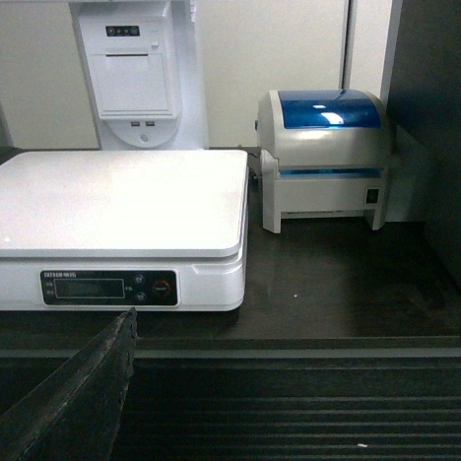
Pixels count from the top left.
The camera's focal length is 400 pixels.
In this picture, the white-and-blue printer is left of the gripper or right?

right

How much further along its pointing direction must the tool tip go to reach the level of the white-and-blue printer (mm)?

411 millimetres

